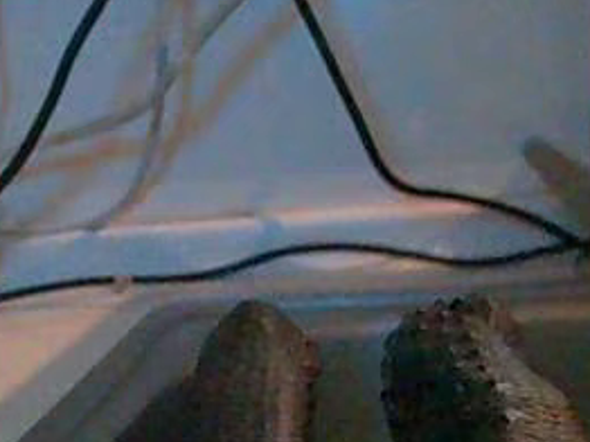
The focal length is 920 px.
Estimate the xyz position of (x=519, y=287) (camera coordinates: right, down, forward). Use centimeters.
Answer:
(12.2, 3.7, 49.0)

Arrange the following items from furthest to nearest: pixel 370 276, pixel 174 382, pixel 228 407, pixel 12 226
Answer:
pixel 12 226 → pixel 370 276 → pixel 174 382 → pixel 228 407

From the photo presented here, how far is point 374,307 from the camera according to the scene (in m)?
0.482

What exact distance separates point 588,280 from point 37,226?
347mm

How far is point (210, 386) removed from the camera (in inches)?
3.14

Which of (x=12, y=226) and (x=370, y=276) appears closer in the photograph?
(x=370, y=276)

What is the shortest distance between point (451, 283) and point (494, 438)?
437 mm

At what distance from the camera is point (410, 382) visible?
0.085m

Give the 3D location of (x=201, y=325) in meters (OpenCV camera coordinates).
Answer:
(-0.050, 0.056, 0.479)

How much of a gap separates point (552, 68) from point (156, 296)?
26.3 centimetres

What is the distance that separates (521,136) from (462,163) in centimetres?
3.7

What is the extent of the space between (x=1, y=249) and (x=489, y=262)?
312 mm

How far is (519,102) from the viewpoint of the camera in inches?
20.45

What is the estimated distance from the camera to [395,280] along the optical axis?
51.5 centimetres

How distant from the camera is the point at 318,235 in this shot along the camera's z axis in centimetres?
55.7

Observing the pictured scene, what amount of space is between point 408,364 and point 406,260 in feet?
1.495

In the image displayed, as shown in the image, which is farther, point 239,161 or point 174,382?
point 239,161

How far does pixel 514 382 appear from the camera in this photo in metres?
0.078

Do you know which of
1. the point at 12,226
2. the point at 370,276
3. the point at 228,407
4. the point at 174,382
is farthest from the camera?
the point at 12,226

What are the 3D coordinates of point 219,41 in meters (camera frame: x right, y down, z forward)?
(-0.045, -0.107, 0.546)

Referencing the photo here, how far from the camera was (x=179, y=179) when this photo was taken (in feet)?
1.880

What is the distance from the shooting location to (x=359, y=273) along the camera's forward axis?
533 millimetres
